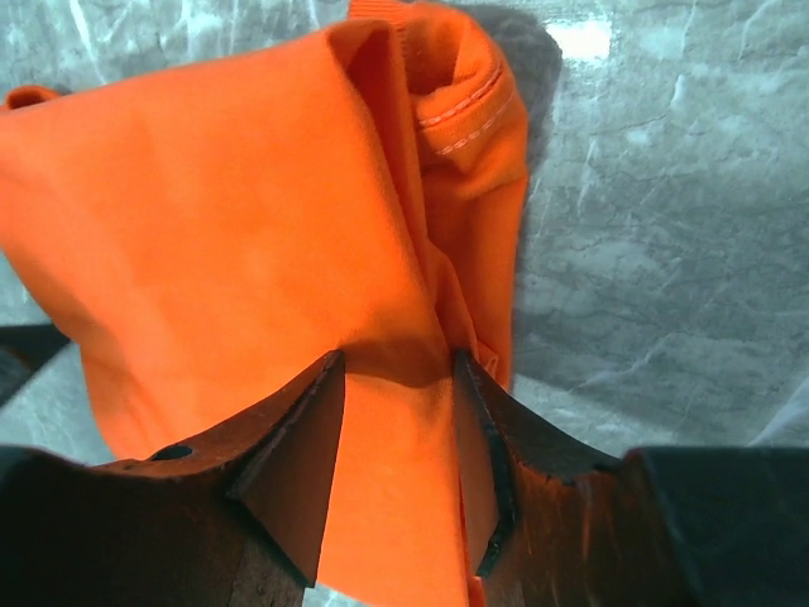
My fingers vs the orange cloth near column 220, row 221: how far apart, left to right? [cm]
Left: 4.8 centimeters.

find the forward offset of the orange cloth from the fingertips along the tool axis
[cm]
2.3 centimeters.

